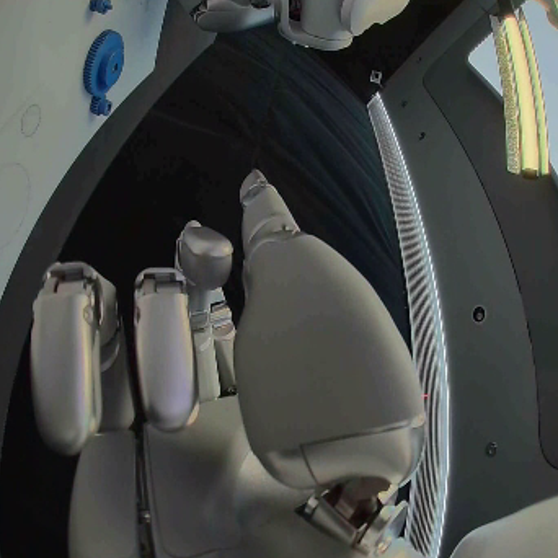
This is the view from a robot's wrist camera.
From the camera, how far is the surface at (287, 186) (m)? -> 0.981 m.
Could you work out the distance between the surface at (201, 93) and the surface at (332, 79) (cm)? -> 191.8 cm.
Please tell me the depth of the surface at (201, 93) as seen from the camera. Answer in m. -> 0.818 m.
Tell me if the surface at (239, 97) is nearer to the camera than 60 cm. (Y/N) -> N.
